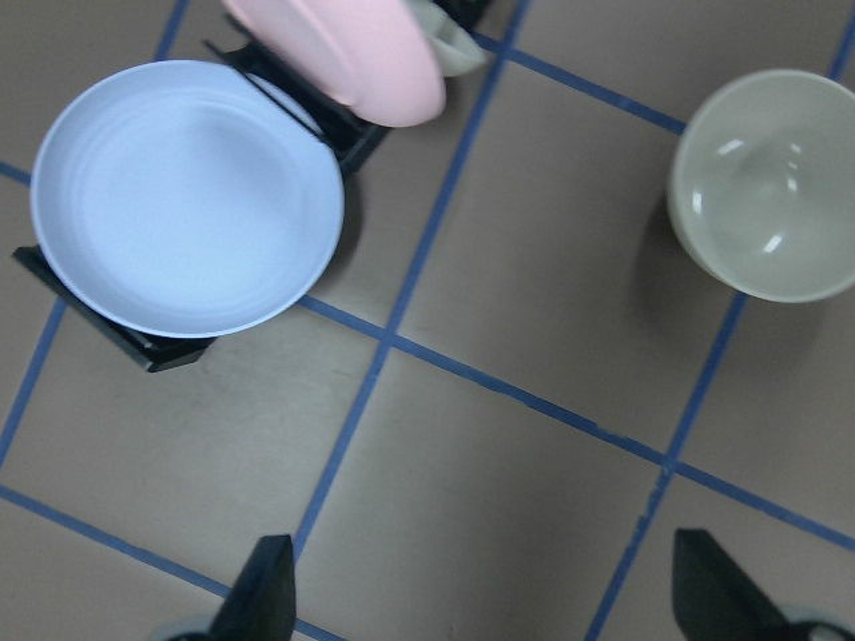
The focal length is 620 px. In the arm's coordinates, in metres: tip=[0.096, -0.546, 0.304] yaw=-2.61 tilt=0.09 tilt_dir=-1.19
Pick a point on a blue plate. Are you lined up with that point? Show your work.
Blue plate: pixel (186, 200)
Spot straight below the gripper: (445, 389)
Gap right in the image ≈ -0.187 m
Gap up in the image ≈ 0.145 m
Image right, in the arm's axes = (cos(yaw), sin(yaw)) = (cos(-2.61), sin(-2.61)) = (-0.862, -0.507)
Image up, in the arm's axes = (-sin(yaw), cos(yaw)) = (0.507, -0.862)
Move = gap right × image right + gap up × image up = -0.187 × (-0.862, -0.507) + 0.145 × (0.507, -0.862) = (0.235, -0.030) m
Goal = tip + move = (0.096, -0.546) + (0.235, -0.030) = (0.331, -0.576) m
Distance to move = √(0.235² + (-0.030)²) = 0.237 m
Lined up (within 0.02 m)? 0.237 ≥ 0.02, so no
